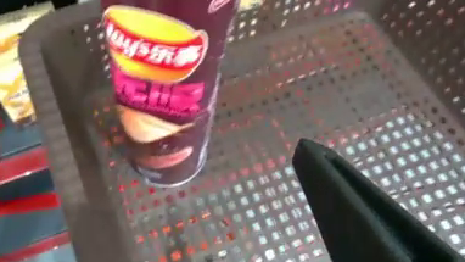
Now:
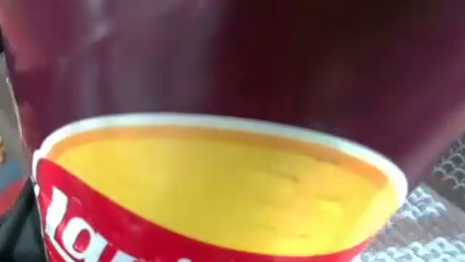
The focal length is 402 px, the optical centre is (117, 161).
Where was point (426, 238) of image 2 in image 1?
out of view
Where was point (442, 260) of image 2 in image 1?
out of view
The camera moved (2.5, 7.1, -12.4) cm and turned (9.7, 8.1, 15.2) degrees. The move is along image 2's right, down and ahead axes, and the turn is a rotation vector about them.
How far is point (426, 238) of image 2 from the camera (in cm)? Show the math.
Match in image 1: out of view, so can't triangulate
Depth ≈ 38.4 cm
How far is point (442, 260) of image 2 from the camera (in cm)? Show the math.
Match in image 1: out of view, so can't triangulate
Depth ≈ 37.3 cm
